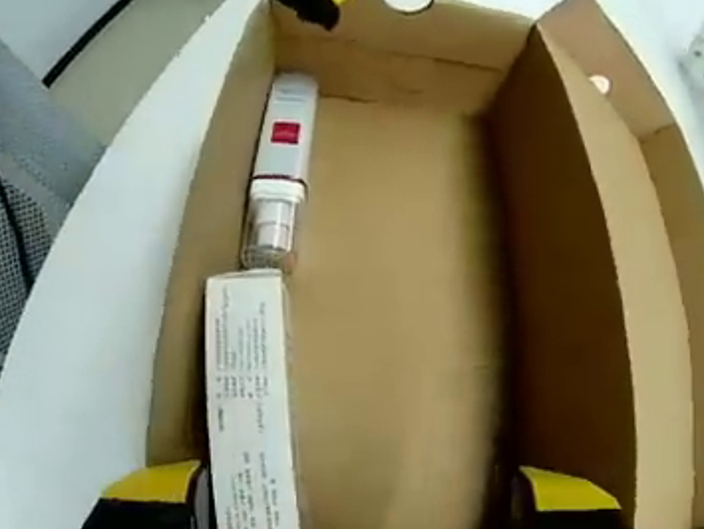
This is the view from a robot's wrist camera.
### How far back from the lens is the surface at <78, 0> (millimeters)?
1203

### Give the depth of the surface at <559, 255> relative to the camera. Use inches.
6.9

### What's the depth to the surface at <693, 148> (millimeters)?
314

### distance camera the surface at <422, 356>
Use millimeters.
202

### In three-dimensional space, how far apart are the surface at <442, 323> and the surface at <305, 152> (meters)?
0.113

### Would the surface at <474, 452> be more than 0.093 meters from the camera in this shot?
Yes.

